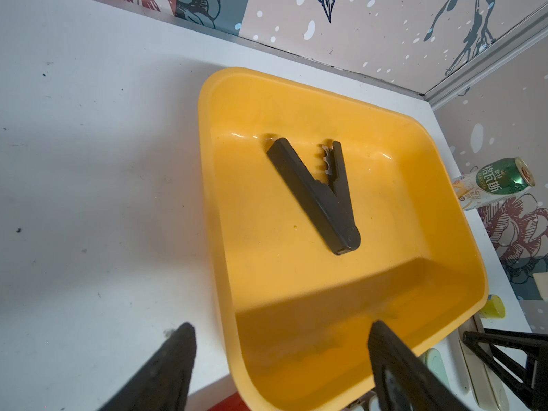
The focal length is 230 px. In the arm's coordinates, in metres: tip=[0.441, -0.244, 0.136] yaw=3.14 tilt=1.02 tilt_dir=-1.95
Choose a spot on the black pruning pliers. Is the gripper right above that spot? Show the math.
Black pruning pliers: at (325, 200)
Going straight down, the gripper lands at: (207, 326)
Gap right in the image ≈ 0.103 m
Gap up in the image ≈ 0.114 m
Image right, in the arm's axes = (cos(yaw), sin(yaw)) = (cos(3.14), sin(3.14)) = (-1.000, 0.002)
Image up, in the arm's axes = (-sin(yaw), cos(yaw)) = (-0.002, -1.000)
Move = gap right · image right + gap up · image up = 0.103 · (-1.000, 0.002) + 0.114 · (-0.002, -1.000) = (-0.103, -0.114) m
New position = tip + move = (0.441, -0.244) + (-0.103, -0.114) = (0.338, -0.358) m
Distance to move = √((-0.103)² + (-0.114)²) = 0.154 m
Lined up (within 0.02 m)? 0.154 ≥ 0.02, so no
